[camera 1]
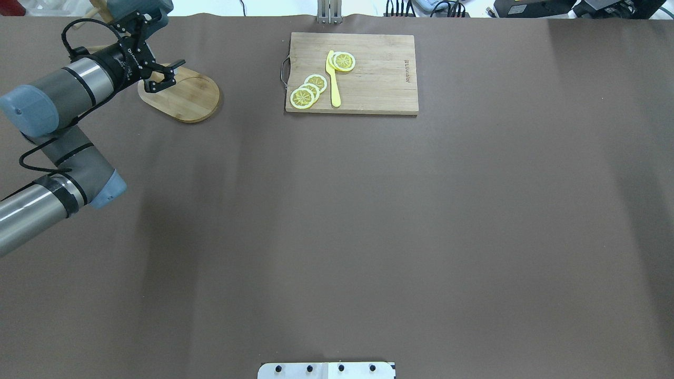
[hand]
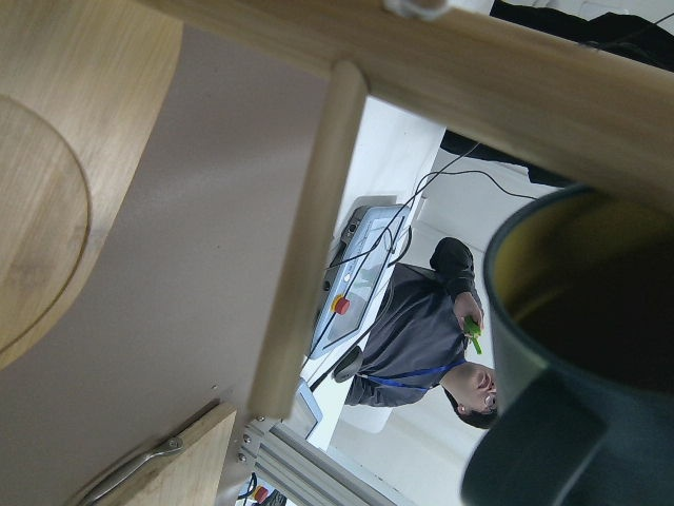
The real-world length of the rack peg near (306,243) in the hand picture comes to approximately 8.5 cm.
